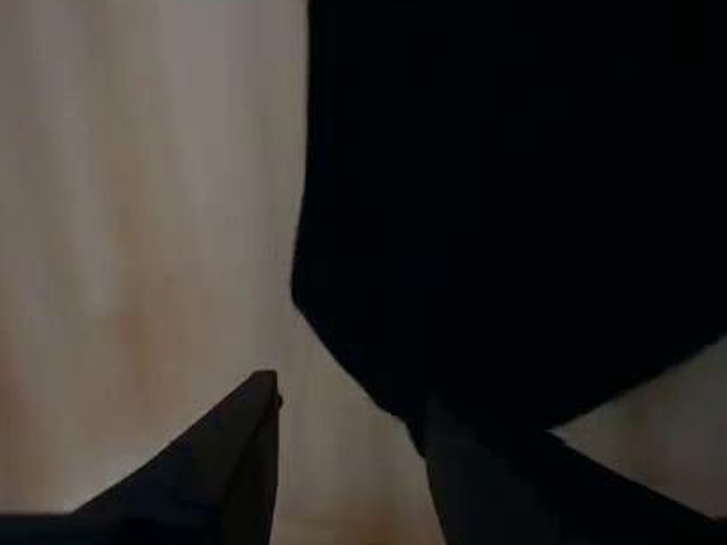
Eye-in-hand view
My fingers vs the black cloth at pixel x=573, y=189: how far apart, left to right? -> 4.3 cm right.
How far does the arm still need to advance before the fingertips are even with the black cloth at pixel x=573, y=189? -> 2.1 cm.
